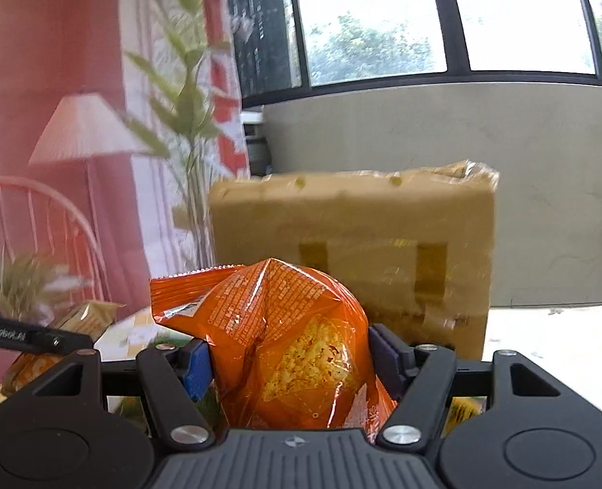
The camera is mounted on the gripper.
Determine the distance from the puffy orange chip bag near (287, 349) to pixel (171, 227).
71.1 centimeters

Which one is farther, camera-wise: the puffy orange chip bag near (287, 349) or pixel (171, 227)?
pixel (171, 227)

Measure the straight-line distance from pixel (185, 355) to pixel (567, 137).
163.0 centimeters

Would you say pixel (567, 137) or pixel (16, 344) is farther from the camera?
pixel (567, 137)

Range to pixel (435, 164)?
140.7 centimeters

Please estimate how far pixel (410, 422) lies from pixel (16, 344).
20.3 centimeters

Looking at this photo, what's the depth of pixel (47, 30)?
44.0 centimeters

